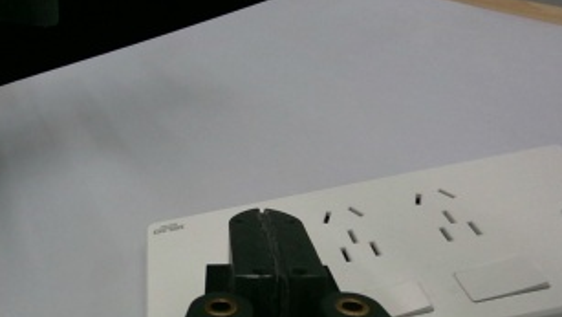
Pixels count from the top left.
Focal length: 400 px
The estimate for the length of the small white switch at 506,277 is 3.0 cm.
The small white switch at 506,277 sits 14.8 cm from the camera.
